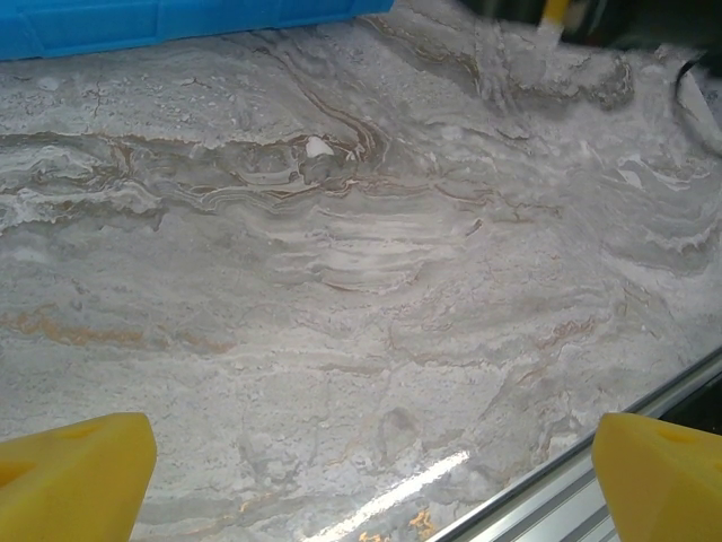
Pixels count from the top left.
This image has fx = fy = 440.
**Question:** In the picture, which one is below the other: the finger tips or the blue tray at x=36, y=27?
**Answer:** The finger tips

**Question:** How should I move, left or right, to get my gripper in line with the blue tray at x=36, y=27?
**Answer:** Left

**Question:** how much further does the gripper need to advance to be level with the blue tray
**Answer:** About 20.6 centimetres

